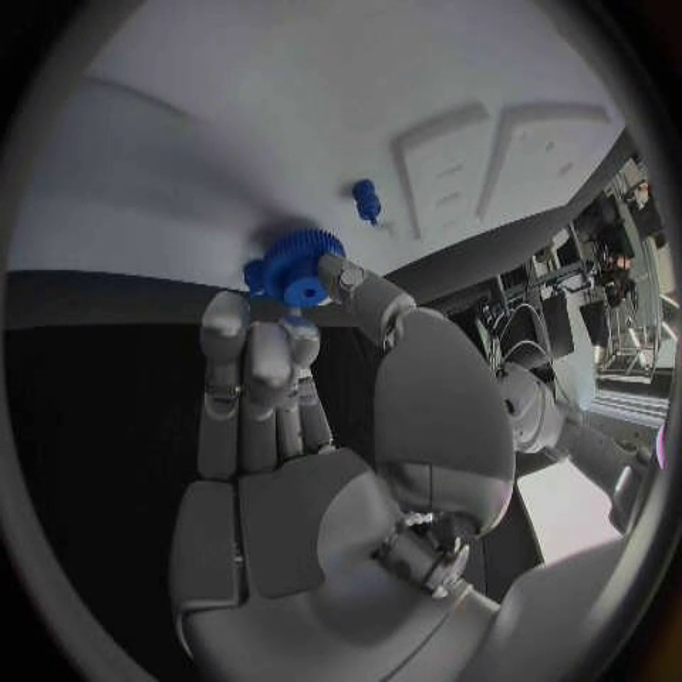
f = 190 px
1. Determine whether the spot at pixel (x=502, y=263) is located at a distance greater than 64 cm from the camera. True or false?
False.
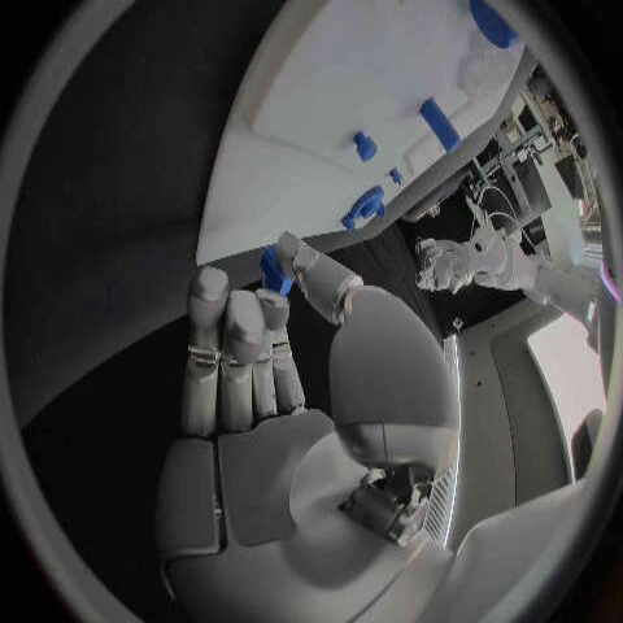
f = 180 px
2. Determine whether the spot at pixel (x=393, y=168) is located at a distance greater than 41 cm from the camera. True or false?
False.
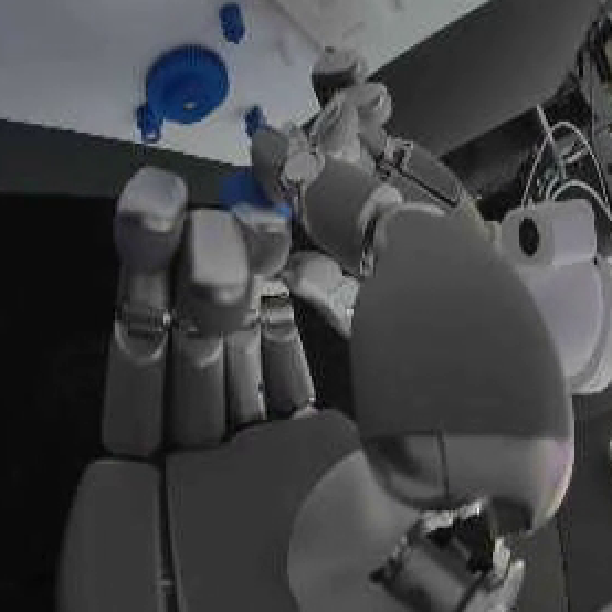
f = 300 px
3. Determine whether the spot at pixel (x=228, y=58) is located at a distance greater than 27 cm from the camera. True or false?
False.
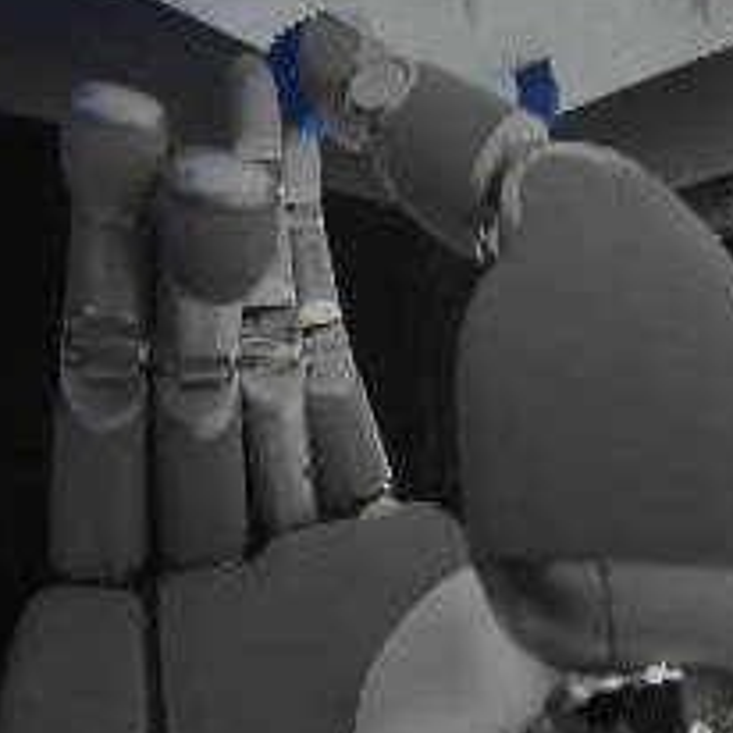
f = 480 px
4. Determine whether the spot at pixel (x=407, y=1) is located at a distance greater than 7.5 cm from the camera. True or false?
True.
